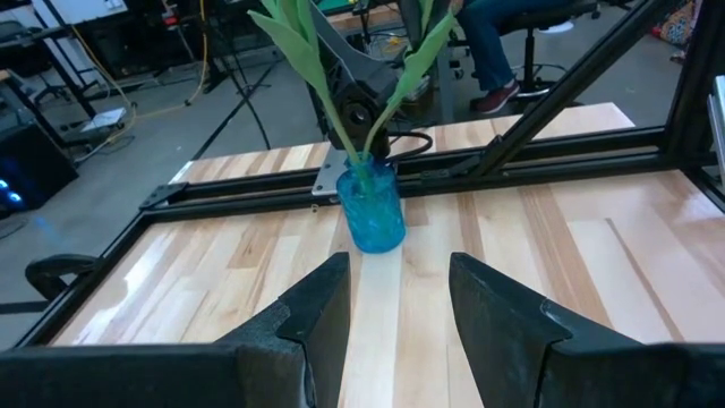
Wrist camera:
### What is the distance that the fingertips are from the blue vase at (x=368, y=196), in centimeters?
28.2

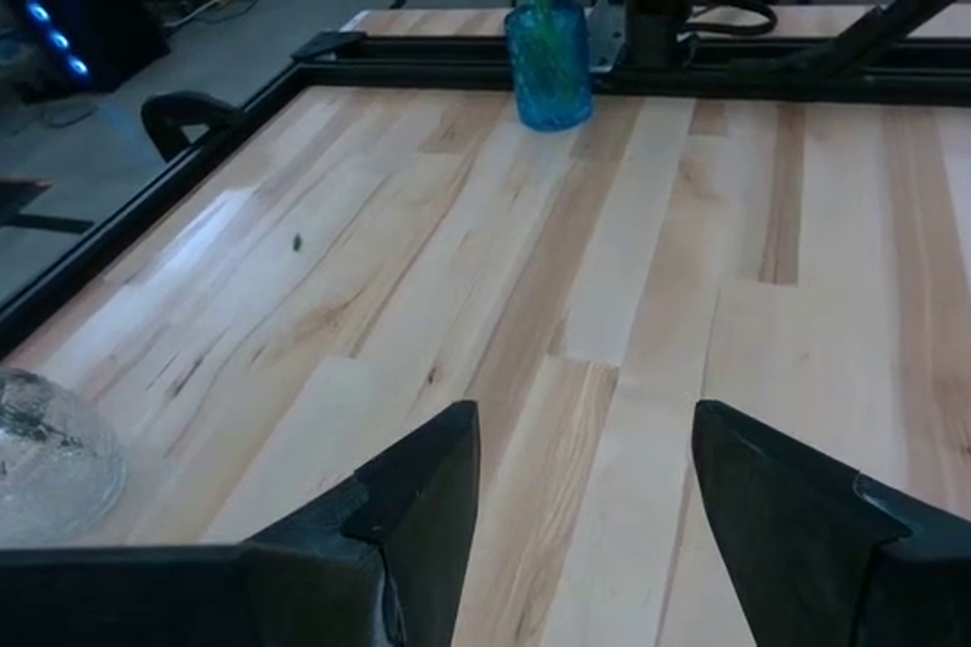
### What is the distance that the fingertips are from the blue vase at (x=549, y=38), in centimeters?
41.6

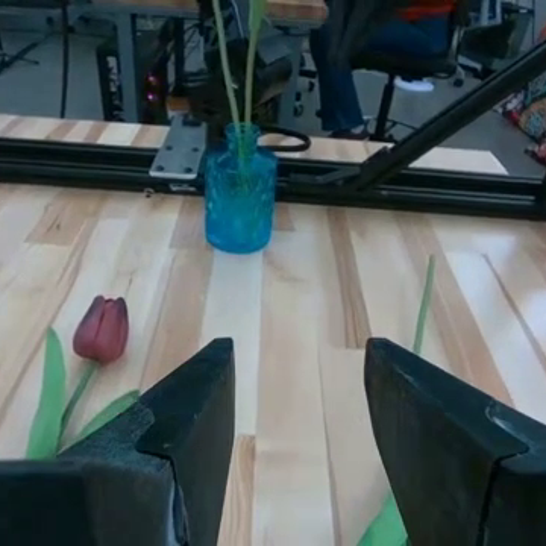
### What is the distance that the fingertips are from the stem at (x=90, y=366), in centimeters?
26.2

